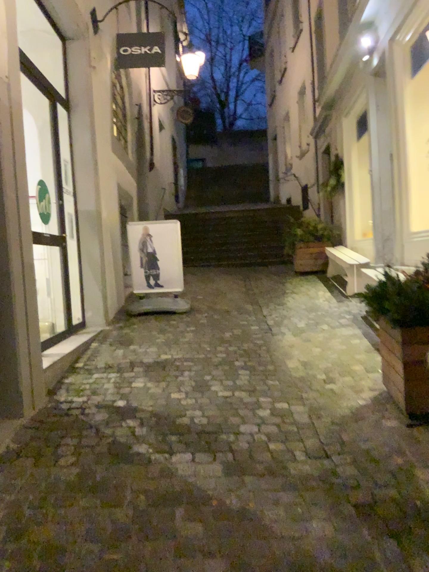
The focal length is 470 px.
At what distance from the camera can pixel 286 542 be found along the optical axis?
1.77 meters

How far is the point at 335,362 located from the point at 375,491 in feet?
5.51

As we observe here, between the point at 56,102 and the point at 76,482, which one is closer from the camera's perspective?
the point at 76,482

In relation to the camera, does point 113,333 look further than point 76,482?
Yes

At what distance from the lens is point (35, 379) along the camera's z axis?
9.83 ft

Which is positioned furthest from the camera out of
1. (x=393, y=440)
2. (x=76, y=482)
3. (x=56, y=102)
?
(x=56, y=102)

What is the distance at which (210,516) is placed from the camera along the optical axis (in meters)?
1.93

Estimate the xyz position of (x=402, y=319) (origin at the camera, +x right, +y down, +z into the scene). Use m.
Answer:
(1.00, 0.21, 2.52)

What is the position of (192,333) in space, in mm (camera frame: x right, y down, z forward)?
(-217, 540, 4820)

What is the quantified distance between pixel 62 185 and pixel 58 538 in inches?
141

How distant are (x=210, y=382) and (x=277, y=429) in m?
0.86

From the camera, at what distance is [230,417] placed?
2848mm

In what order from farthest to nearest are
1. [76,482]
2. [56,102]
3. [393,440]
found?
[56,102] → [393,440] → [76,482]

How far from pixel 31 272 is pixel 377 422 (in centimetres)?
227

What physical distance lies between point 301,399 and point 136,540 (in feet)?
5.13

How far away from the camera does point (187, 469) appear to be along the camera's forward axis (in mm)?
2279

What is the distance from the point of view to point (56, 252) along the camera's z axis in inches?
176

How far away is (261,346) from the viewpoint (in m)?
4.29

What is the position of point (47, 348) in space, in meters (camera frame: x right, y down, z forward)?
(-1.35, 0.56, 3.85)

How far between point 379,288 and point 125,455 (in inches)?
65.0

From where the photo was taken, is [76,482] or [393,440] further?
[393,440]

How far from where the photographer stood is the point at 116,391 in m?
3.31

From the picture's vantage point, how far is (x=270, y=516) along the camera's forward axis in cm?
193
